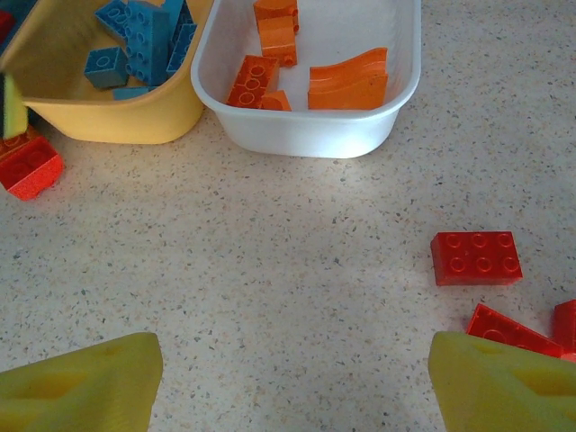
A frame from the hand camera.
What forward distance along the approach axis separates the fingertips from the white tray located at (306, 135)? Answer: 18.3 centimeters
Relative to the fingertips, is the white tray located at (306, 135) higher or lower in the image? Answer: higher
